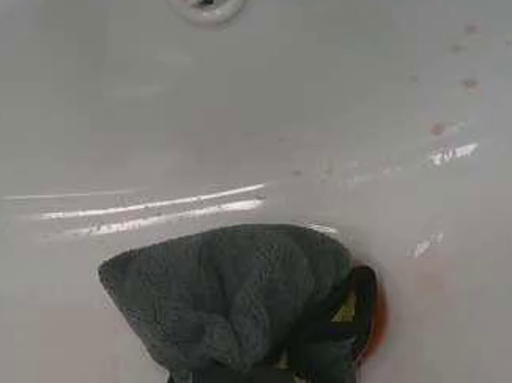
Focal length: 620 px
> How long is the small dark grey soft towel, measured along its longest visible side?
8.0 cm
